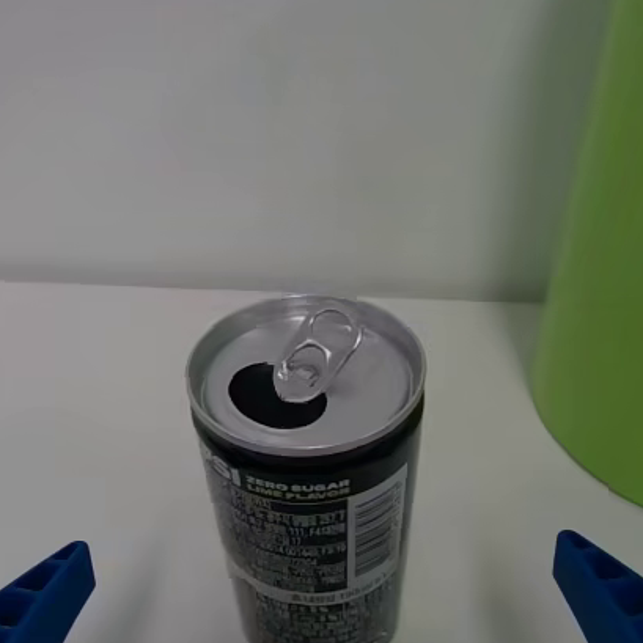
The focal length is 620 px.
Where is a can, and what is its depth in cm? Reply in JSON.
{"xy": [308, 488], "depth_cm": 12.2}
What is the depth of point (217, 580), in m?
0.210
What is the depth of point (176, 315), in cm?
33.6
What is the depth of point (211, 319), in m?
0.333
